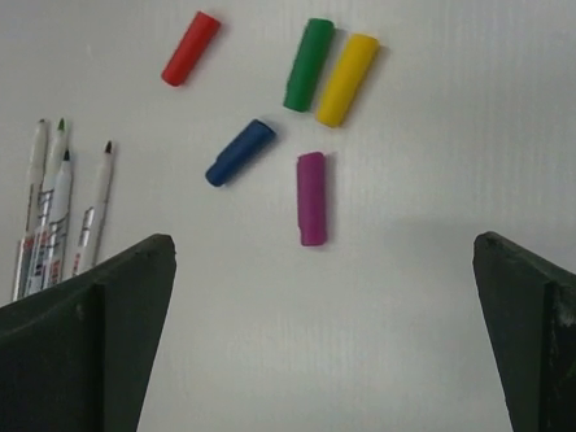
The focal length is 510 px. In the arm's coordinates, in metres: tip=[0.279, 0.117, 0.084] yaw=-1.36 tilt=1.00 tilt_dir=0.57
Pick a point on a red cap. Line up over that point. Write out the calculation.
Red cap: pixel (204, 27)
Going straight down, the gripper lands at: (409, 229)
Offset right in the picture: about -0.100 m
Offset up in the picture: about 0.097 m
Picture right, in the arm's axes = (cos(yaw), sin(yaw)) = (cos(-1.36), sin(-1.36)) = (0.209, -0.978)
Picture up, in the arm's axes = (-sin(yaw), cos(yaw)) = (0.978, 0.209)
Move = offset right * picture right + offset up * picture up = -0.100 * (0.209, -0.978) + 0.097 * (0.978, 0.209) = (0.074, 0.118) m
New position = tip + move = (0.279, 0.117) + (0.074, 0.118) = (0.353, 0.235) m
Distance to move = sqrt(0.074^2 + 0.118^2) = 0.139 m
Already lined up (within 0.02 m)? 0.139 >= 0.02, so no
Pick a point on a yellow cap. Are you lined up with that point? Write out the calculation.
Yellow cap: pixel (357, 57)
Going straight down, the gripper lands at: (409, 229)
Offset right in the picture: about -0.019 m
Offset up in the picture: about 0.073 m
Picture right, in the arm's axes = (cos(yaw), sin(yaw)) = (cos(-1.36), sin(-1.36)) = (0.209, -0.978)
Picture up, in the arm's axes = (-sin(yaw), cos(yaw)) = (0.978, 0.209)
Move = offset right * picture right + offset up * picture up = -0.019 * (0.209, -0.978) + 0.073 * (0.978, 0.209) = (0.067, 0.034) m
New position = tip + move = (0.279, 0.117) + (0.067, 0.034) = (0.346, 0.151) m
Distance to move = sqrt(0.067^2 + 0.034^2) = 0.075 m
Lined up (within 0.02 m)? 0.075 >= 0.02, so no
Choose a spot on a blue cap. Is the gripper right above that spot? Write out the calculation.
Blue cap: pixel (256, 135)
Going straight down, the gripper lands at: (409, 229)
Offset right in the picture: about -0.071 m
Offset up in the picture: about 0.043 m
Picture right, in the arm's axes = (cos(yaw), sin(yaw)) = (cos(-1.36), sin(-1.36)) = (0.209, -0.978)
Picture up, in the arm's axes = (-sin(yaw), cos(yaw)) = (0.978, 0.209)
Move = offset right * picture right + offset up * picture up = -0.071 * (0.209, -0.978) + 0.043 * (0.978, 0.209) = (0.027, 0.078) m
New position = tip + move = (0.279, 0.117) + (0.027, 0.078) = (0.306, 0.195) m
Distance to move = sqrt(0.027^2 + 0.078^2) = 0.083 m
Lined up (within 0.02 m)? 0.083 >= 0.02, so no
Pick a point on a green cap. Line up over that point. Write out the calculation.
Green cap: pixel (319, 31)
Going straight down, the gripper lands at: (409, 229)
Offset right in the picture: about -0.036 m
Offset up in the picture: about 0.085 m
Picture right, in the arm's axes = (cos(yaw), sin(yaw)) = (cos(-1.36), sin(-1.36)) = (0.209, -0.978)
Picture up, in the arm's axes = (-sin(yaw), cos(yaw)) = (0.978, 0.209)
Move = offset right * picture right + offset up * picture up = -0.036 * (0.209, -0.978) + 0.085 * (0.978, 0.209) = (0.076, 0.053) m
New position = tip + move = (0.279, 0.117) + (0.076, 0.053) = (0.355, 0.170) m
Distance to move = sqrt(0.076^2 + 0.053^2) = 0.093 m
Already lined up (within 0.02 m)? 0.093 >= 0.02, so no
